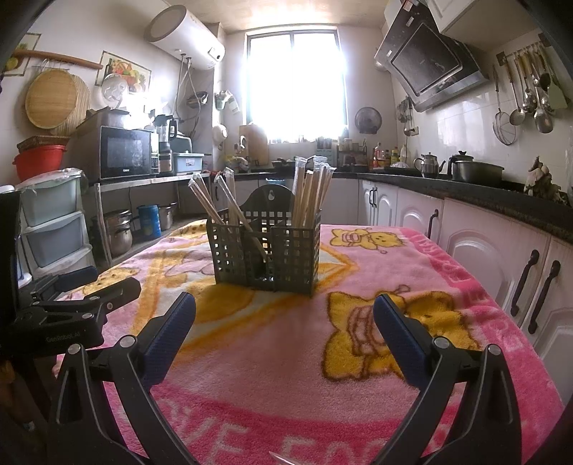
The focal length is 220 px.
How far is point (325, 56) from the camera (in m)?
1.920
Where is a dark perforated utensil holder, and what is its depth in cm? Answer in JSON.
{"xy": [291, 267], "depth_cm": 32.6}
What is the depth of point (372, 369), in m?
0.179
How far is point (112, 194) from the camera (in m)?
1.109
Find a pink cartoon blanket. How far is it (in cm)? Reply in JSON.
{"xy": [297, 376], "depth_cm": 18.2}
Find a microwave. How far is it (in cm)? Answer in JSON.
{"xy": [108, 152], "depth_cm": 73.6}
